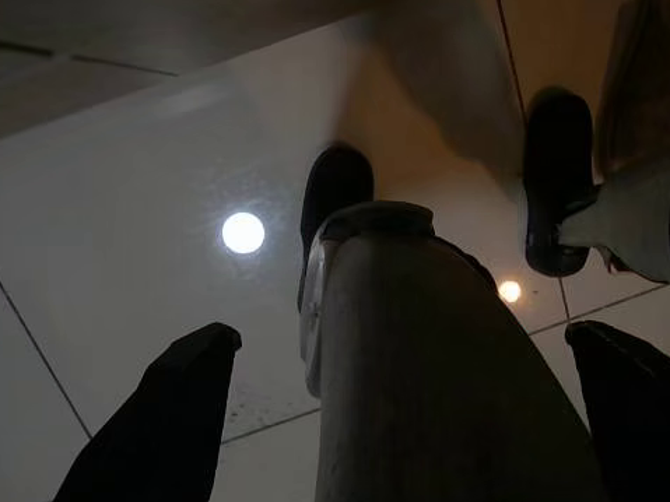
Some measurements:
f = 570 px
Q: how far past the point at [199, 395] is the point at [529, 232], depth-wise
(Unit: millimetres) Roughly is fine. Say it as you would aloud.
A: four hundred seventy-six millimetres
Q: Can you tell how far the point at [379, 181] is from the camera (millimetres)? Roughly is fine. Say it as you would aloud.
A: five hundred sixty-six millimetres
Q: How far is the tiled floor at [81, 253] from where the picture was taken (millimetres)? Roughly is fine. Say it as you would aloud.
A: five hundred seventy-nine millimetres
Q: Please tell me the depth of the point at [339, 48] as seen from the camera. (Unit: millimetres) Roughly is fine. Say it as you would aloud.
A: five hundred thirty-four millimetres
